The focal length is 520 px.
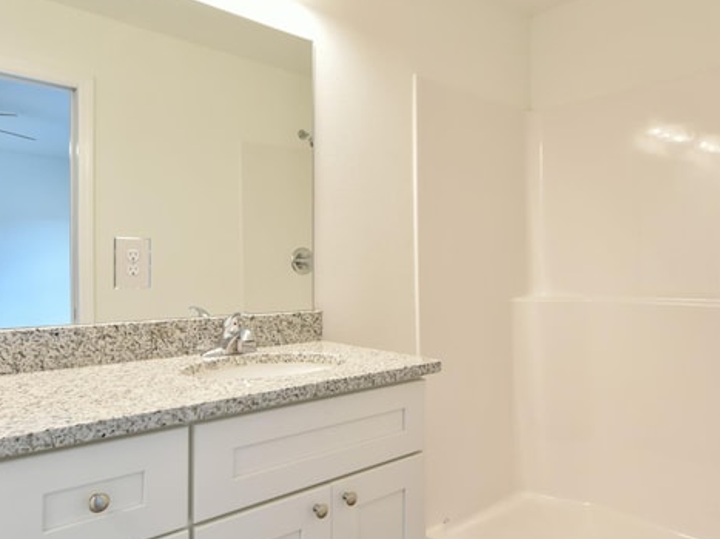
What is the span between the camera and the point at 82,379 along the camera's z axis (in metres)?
1.11

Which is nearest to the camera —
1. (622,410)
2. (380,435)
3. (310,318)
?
(380,435)

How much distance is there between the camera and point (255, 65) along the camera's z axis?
159 cm

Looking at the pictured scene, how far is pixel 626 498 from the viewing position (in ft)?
6.68

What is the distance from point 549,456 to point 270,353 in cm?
148

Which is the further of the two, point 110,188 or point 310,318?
point 310,318

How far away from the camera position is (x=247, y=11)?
5.09 ft

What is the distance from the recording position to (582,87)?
7.35 feet

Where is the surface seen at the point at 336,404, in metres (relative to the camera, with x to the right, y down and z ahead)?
(-0.04, 0.27, 1.08)

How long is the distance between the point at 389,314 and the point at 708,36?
1.60 metres

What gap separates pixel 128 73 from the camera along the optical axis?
4.48ft

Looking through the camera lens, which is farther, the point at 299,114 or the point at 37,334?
the point at 299,114

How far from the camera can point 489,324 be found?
2.20 metres

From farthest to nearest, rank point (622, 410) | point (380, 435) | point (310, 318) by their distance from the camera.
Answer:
point (622, 410), point (310, 318), point (380, 435)

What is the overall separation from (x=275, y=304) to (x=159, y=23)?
32.1 inches

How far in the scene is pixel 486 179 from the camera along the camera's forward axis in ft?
7.21

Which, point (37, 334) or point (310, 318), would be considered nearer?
point (37, 334)

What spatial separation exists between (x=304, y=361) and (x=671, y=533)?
1.58m

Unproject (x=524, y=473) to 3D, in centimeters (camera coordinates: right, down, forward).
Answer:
(75, 92, 232)

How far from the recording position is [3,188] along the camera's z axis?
1188 millimetres

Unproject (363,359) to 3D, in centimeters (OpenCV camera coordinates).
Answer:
(1, 22, 131)

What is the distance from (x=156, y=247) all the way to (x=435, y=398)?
3.74 ft

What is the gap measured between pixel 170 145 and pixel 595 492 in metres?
2.08
